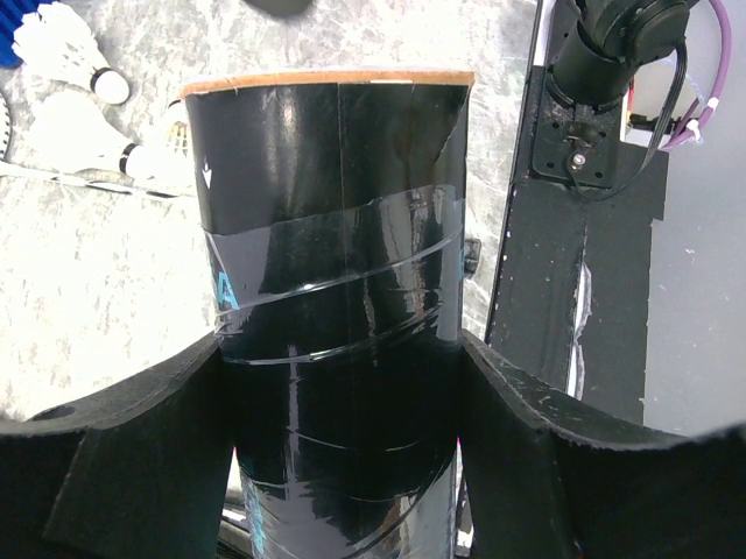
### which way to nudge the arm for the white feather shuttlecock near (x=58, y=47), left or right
left

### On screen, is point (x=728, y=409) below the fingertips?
yes

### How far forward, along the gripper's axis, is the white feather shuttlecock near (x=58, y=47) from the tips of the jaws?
0.313 meters

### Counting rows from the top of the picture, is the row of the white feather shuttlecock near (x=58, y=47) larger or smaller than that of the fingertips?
smaller

